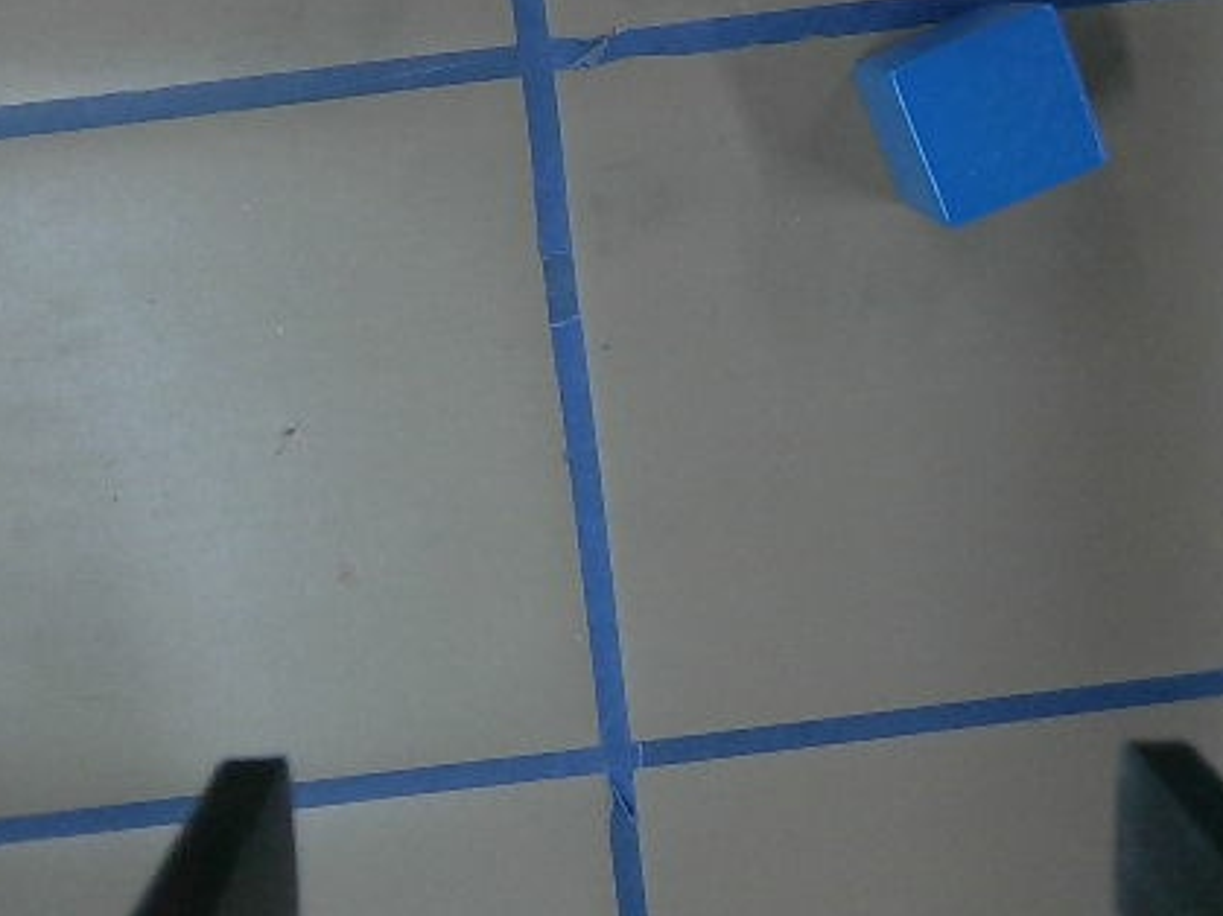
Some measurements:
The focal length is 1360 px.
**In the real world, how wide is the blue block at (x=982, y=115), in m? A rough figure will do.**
0.06

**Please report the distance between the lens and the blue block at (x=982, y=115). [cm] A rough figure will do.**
38

